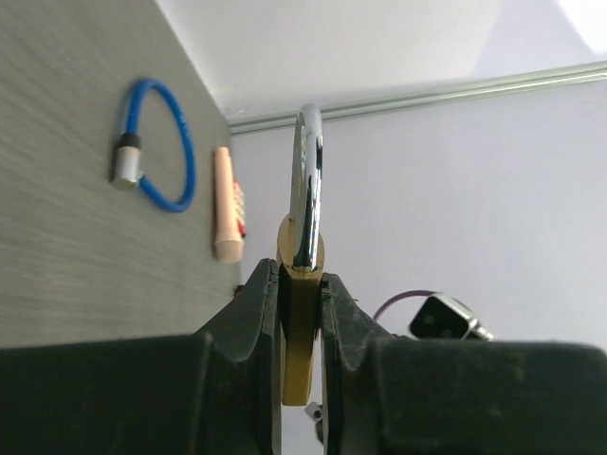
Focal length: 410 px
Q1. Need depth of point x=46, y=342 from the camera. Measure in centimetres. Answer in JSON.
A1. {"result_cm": 29.9}

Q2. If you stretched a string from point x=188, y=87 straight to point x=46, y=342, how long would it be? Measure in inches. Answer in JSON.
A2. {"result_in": 20.8}

